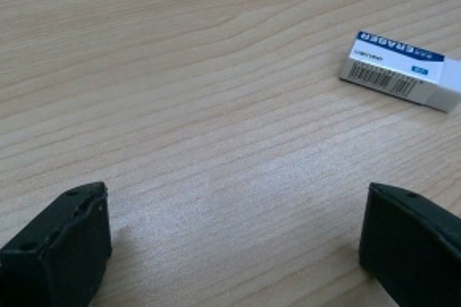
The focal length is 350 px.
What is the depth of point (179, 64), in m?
0.143
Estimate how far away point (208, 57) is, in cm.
14.4
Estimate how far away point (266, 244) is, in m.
0.105
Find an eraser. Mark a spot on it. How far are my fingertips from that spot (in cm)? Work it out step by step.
Where the fingertips would meet: pixel (230, 206), depth ≈ 11.4 cm
Eraser: pixel (407, 70), depth ≈ 12.5 cm
Ahead = object depth − fingertip depth = 12.5 − 11.4 = 1.1 cm
Right of the fingertips ≈ 6.6 cm
Down from the fingertips ≈ -4.9 cm
Straight-line distance = √(ahead² + right² + down²) = √(1.1² + 6.6² + (-4.9)²) = 8.3 cm
